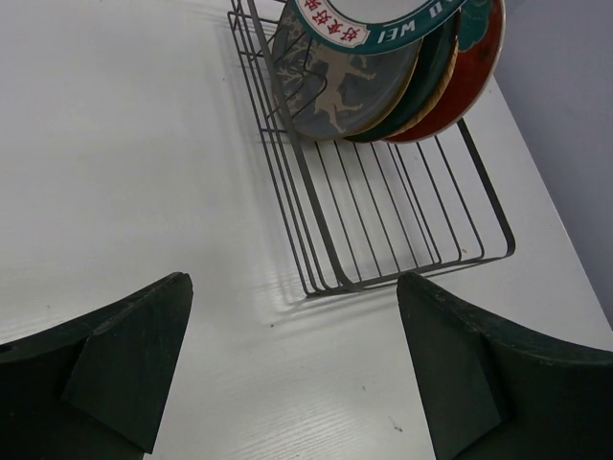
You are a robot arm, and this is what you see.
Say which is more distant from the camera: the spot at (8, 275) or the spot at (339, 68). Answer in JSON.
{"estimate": "spot at (339, 68)"}
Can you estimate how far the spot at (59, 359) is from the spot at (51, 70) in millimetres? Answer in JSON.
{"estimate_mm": 387}
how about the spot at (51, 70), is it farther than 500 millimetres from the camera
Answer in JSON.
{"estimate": false}
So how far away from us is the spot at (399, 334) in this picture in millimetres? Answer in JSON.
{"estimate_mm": 439}
